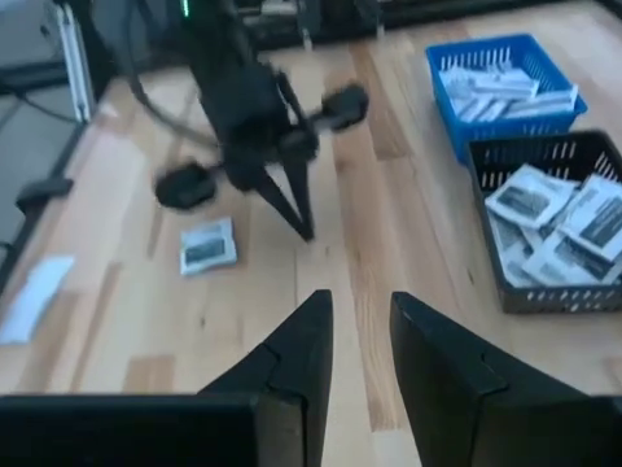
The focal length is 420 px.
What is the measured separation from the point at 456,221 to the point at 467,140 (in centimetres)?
6.8

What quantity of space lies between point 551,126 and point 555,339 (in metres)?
0.19

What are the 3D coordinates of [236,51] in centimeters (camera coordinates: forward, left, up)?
(29.0, 5.0, 12.4)

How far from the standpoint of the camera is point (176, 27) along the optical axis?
284 mm

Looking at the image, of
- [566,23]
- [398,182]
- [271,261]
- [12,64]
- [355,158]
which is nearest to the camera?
[271,261]

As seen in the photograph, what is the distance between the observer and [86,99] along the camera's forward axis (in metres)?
0.59

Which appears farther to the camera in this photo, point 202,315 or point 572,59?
point 572,59

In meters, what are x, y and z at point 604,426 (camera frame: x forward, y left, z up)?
(0.036, -0.026, -0.017)

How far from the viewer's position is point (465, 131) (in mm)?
368

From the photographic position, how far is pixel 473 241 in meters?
0.34

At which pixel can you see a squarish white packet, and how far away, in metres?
[207,247], 0.383 metres

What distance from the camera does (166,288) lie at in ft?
1.18

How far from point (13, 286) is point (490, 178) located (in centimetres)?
44.1

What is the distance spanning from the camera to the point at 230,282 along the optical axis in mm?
354

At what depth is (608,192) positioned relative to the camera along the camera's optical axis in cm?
29.4

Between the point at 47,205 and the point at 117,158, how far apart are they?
90 millimetres

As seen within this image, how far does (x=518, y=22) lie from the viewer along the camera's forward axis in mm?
580

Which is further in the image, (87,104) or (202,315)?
(87,104)
